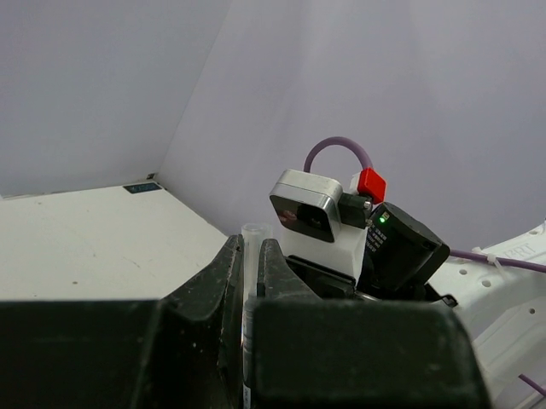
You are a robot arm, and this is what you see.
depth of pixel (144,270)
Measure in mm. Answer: roughly 592mm
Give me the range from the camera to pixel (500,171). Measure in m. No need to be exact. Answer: roughly 0.64m
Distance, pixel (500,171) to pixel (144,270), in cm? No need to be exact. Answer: roughly 69cm
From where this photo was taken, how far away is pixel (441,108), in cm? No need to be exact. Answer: roughly 66cm
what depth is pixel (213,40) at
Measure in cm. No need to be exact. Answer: roughly 82cm
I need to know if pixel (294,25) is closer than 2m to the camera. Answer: yes
